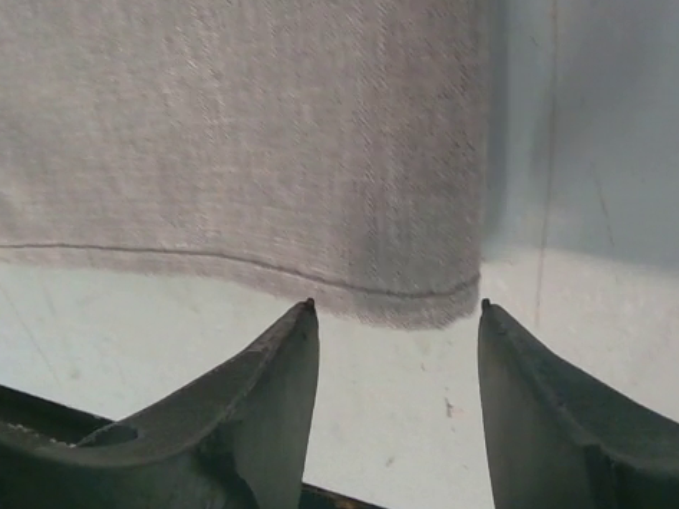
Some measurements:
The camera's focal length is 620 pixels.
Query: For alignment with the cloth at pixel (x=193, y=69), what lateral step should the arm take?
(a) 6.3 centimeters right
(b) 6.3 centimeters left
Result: (b) 6.3 centimeters left
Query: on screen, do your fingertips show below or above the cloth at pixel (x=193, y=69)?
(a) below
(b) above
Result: (a) below
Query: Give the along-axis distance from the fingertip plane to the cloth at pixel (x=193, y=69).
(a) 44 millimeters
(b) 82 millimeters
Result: (b) 82 millimeters
